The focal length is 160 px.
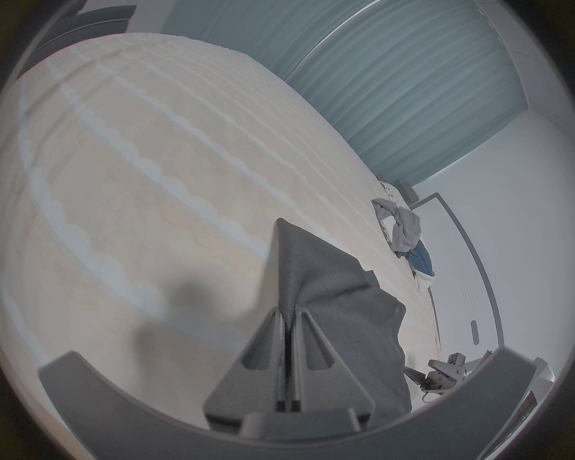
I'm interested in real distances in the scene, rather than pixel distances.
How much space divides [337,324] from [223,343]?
0.101 meters

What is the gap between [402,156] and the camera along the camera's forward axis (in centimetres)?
125.8

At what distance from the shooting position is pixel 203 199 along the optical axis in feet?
0.394

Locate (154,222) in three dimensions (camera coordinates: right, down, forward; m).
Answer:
(-0.090, -0.006, 0.087)

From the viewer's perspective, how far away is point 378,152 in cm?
130.9

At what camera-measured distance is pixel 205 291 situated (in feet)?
0.299

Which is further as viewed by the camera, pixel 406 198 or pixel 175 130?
pixel 406 198

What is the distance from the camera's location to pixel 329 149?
48.2cm

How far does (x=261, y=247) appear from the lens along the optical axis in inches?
5.45

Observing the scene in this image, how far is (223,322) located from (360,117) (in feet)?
5.340

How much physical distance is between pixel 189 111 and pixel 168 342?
0.776 ft

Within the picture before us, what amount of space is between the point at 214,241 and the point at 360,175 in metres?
0.731

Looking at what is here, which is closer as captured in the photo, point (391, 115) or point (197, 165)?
point (197, 165)

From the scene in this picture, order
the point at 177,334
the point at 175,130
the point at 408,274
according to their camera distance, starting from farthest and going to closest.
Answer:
the point at 408,274, the point at 175,130, the point at 177,334

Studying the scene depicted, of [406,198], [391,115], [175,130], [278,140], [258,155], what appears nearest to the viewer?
[175,130]

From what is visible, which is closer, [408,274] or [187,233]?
[187,233]

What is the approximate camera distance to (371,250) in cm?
31.9

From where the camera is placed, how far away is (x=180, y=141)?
0.408 ft

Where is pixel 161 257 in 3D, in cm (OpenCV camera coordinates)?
(-7.9, 1.7, 8.1)

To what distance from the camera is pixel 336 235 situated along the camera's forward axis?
238 millimetres

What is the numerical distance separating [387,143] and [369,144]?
0.182m

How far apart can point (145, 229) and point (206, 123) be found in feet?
0.506

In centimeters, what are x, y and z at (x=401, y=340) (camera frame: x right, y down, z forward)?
(26.5, 25.6, 25.9)
